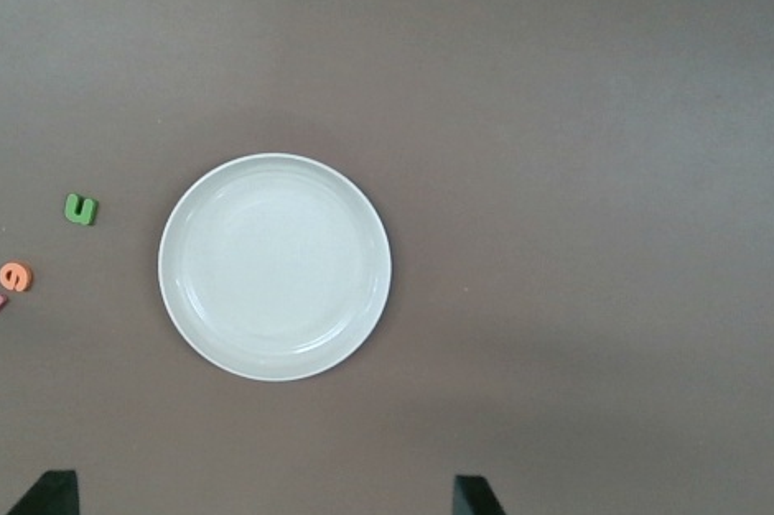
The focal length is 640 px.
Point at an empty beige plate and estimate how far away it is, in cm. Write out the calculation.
Position in the image: (275, 269)
Edges: (157, 267), (391, 267)
Apparent size = 391 − 157 = 234 px
Actual size ≈ 20.1 cm
Depth = focal length × actual size ÷ apparent size = 640 × 20.1 ÷ 234 = 55.0 cm
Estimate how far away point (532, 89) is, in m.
0.542
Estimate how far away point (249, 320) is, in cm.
57.4
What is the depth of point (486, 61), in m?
0.539
